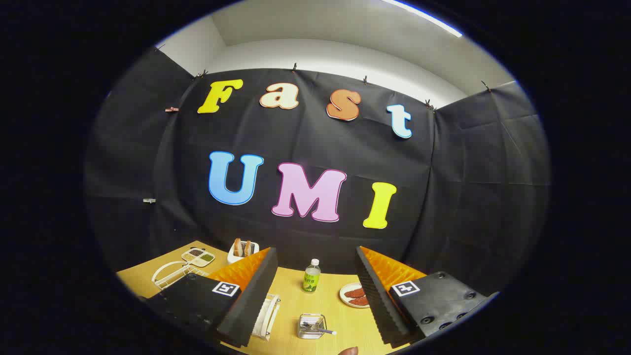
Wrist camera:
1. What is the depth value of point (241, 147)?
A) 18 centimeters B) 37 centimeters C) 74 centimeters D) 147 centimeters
C)
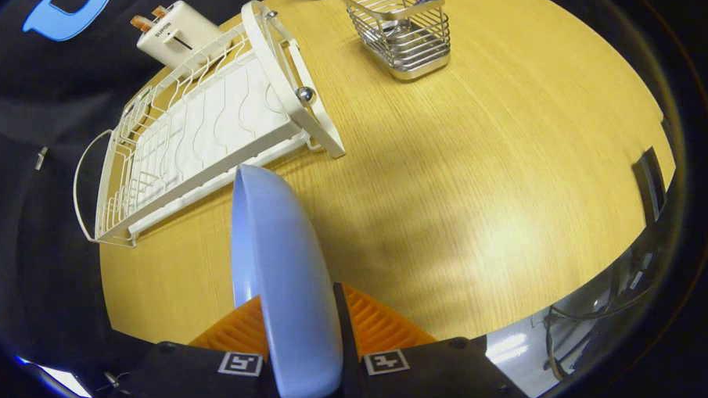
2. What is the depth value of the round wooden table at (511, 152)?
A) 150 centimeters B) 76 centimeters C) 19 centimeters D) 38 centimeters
C)
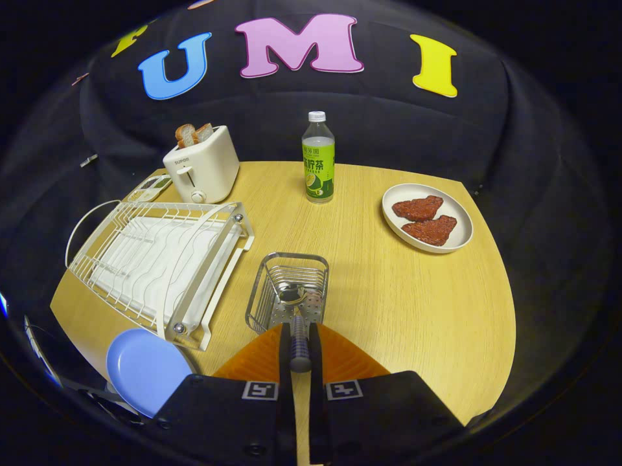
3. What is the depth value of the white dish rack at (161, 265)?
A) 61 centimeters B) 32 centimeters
B)
